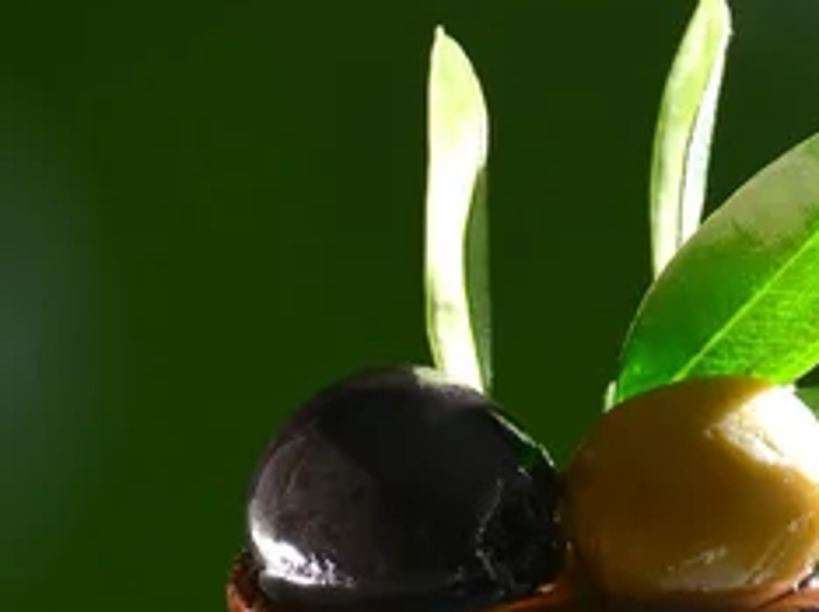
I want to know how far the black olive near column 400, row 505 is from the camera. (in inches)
9.3 inches.

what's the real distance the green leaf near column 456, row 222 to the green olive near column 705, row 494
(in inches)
1.2 inches.

